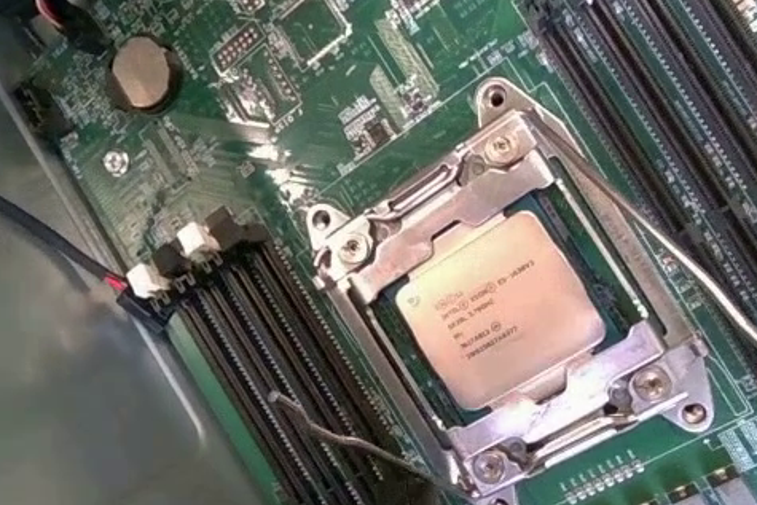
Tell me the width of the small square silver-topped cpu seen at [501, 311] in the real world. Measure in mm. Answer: 43mm
